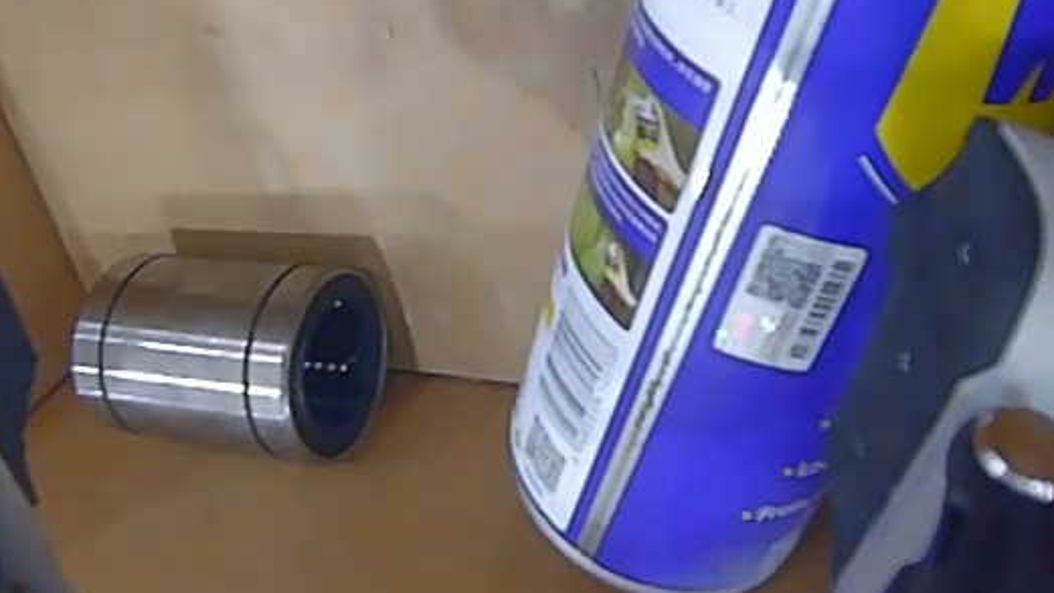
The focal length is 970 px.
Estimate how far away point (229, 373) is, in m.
0.243
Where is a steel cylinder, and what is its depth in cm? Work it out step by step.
Pixel: (227, 347)
Edges: (73, 333), (388, 372)
Apparent span = sqrt((388 - 73)^2 + (372 - 333)^2) = 317 px
Actual span ≈ 8.6 cm
Depth = focal length * actual span / apparent span = 970 * 8.6 / 317 = 26.3 cm
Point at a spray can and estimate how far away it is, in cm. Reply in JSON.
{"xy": [836, 90], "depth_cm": 12.2}
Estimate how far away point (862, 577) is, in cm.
8.2
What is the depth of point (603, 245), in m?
0.161
